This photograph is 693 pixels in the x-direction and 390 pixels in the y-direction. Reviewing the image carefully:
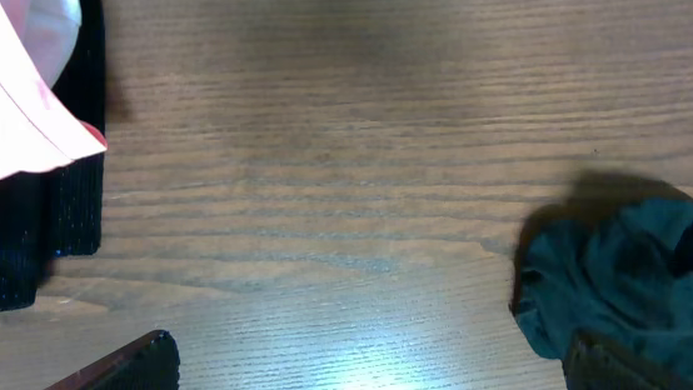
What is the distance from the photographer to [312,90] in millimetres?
264

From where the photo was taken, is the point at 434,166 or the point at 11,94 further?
the point at 434,166

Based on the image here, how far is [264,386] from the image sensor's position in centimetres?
25.7

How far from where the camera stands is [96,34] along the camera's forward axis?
0.827 feet

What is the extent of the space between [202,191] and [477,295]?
191 millimetres

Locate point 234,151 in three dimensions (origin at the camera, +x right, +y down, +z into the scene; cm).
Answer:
(-7.0, -2.7, 26.0)

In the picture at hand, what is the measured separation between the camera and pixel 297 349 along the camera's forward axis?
259mm

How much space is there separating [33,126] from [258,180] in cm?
11.4

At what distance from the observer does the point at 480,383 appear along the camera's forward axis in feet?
0.871

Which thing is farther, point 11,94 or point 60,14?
point 60,14

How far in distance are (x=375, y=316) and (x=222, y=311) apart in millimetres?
98

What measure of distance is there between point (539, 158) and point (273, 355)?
220mm

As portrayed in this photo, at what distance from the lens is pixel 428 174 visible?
267mm

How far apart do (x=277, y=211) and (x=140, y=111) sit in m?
0.104

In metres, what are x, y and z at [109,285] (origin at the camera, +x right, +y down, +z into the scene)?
(-0.145, 0.056, 0.253)

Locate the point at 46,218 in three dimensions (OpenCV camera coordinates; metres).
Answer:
(-0.171, 0.013, 0.238)

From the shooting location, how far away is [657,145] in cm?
27.8

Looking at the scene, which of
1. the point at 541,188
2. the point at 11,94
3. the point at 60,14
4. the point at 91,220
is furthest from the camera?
the point at 541,188

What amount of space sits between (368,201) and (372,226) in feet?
0.054

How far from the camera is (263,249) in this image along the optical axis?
0.259m

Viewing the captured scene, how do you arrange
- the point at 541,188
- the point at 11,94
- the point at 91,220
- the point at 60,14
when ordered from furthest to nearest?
the point at 541,188 > the point at 91,220 > the point at 60,14 > the point at 11,94

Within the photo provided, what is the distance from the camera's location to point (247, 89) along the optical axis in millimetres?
262

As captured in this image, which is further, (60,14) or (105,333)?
(105,333)
